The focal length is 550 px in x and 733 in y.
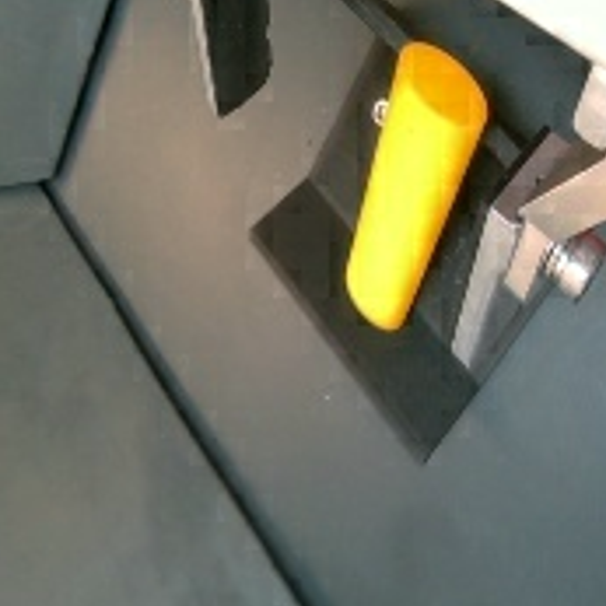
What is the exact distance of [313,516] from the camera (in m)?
0.319

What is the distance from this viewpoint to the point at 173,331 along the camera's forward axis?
1.192 ft

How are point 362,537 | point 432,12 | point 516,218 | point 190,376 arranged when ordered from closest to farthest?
point 516,218 < point 432,12 < point 362,537 < point 190,376

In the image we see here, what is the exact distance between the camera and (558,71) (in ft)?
0.748

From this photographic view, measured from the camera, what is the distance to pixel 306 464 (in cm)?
31.8

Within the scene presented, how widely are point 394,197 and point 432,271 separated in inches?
2.49

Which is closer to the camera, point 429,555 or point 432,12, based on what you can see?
point 432,12

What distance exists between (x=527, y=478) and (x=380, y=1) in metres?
0.173

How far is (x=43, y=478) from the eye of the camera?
344mm

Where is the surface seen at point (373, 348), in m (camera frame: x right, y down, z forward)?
(0.033, 0.016, 0.257)

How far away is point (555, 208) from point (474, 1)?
0.574 feet

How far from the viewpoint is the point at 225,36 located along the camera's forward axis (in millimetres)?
152

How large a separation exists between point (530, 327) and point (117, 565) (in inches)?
9.97

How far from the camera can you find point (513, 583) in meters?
0.261

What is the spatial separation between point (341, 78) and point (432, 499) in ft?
0.555

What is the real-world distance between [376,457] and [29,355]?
23.8 centimetres

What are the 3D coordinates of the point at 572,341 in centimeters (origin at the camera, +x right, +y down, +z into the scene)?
(11.9, 1.3, 23.6)

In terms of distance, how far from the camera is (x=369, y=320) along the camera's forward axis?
262mm

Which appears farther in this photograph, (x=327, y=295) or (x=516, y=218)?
(x=327, y=295)

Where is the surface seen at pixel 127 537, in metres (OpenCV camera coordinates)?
(-0.105, 0.106, 0.332)

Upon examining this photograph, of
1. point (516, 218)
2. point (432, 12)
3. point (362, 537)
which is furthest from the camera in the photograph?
point (362, 537)

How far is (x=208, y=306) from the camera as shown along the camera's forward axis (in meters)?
0.345

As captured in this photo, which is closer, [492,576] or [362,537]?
[492,576]
